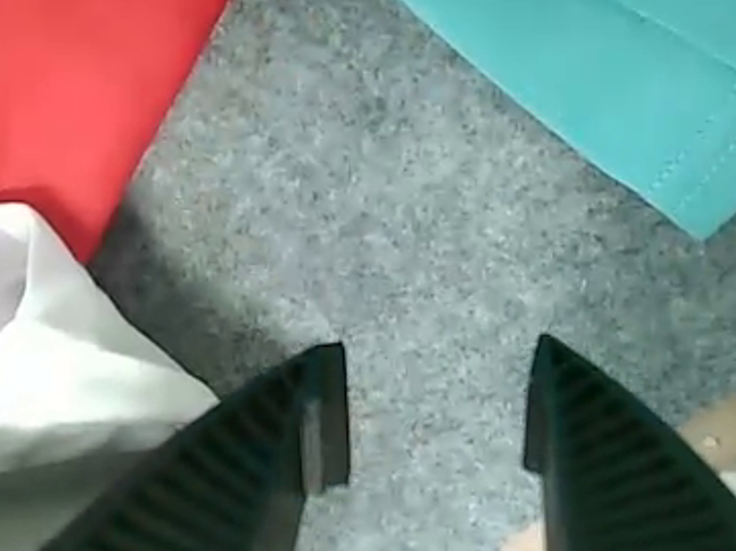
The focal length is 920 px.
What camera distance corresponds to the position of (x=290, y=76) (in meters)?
0.177

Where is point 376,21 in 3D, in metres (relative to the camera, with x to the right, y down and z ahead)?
(0.002, -0.048, 0.172)

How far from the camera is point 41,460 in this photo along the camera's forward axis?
0.165 metres

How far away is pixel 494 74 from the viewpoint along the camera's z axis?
176 millimetres

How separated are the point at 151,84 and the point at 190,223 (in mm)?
38

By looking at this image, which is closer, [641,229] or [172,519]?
[172,519]

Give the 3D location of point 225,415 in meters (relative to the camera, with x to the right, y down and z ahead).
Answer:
(-0.017, 0.017, 0.115)

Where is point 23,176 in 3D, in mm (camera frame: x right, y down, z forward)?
(-60, -17, 162)

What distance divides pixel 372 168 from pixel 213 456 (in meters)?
0.091

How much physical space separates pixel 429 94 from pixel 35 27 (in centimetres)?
7.2

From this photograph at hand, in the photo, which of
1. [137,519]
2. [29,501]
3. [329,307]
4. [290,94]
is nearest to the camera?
[137,519]

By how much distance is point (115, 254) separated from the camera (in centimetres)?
19.4

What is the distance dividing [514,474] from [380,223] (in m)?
0.070

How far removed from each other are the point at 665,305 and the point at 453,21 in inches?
3.10

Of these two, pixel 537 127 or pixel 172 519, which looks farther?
pixel 537 127

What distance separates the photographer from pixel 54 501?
0.523 ft

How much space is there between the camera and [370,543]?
0.228m

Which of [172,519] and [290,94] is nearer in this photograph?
[172,519]

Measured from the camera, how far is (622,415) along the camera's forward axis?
112mm

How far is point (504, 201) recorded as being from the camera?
189mm

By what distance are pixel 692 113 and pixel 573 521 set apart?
0.112m

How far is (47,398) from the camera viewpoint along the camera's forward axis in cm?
16.2

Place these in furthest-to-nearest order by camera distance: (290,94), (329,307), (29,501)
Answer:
(329,307), (290,94), (29,501)
